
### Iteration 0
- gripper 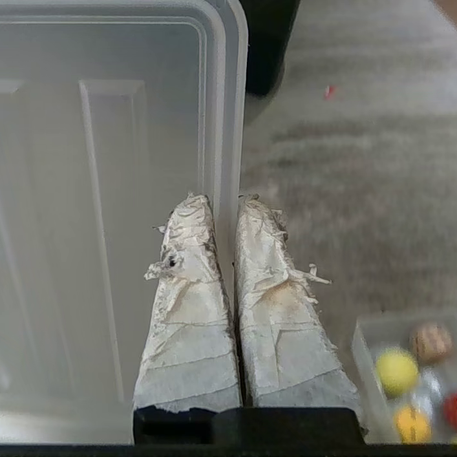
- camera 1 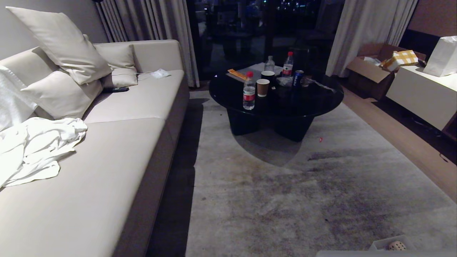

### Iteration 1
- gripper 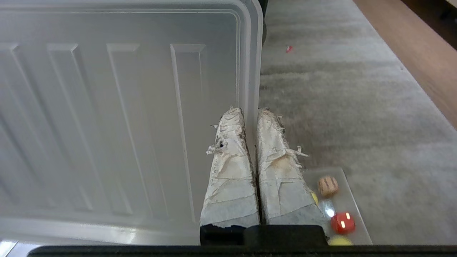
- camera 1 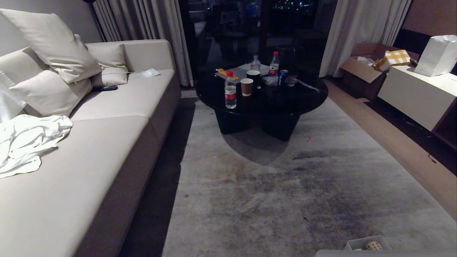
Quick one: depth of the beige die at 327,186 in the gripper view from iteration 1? 69.0 cm.
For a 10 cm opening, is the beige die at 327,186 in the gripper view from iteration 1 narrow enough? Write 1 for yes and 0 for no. 1
